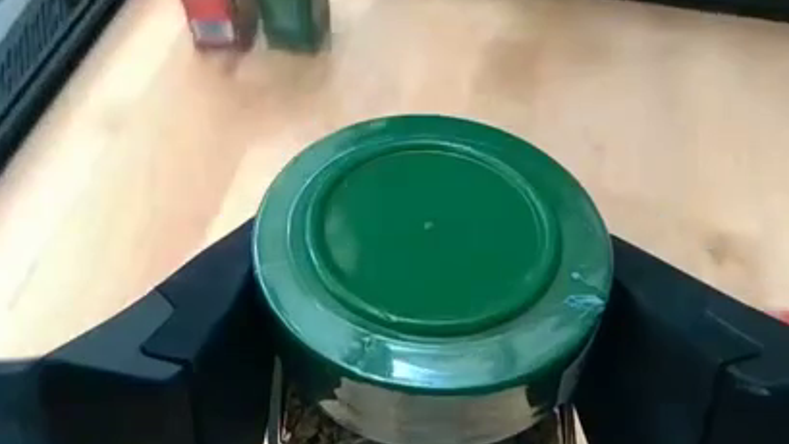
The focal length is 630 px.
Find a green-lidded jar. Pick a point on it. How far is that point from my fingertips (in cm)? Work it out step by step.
Where the fingertips would meet: pixel (410, 248), depth ≈ 11.0 cm
Green-lidded jar: pixel (435, 249), depth ≈ 7.9 cm
Ahead = object depth - fingertip depth = 7.9 - 11.0 = -3.1 cm
Right of the fingertips ≈ 0.0 cm
Down from the fingertips ≈ -0.5 cm
Total distance = sqrt(ahead^2 + right^2 + down^2) = sqrt((-3.1)^2 + 0.0^2 + (-0.5)^2) = 3.1 cm
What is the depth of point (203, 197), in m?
0.406
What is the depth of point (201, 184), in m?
0.413
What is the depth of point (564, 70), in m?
0.463
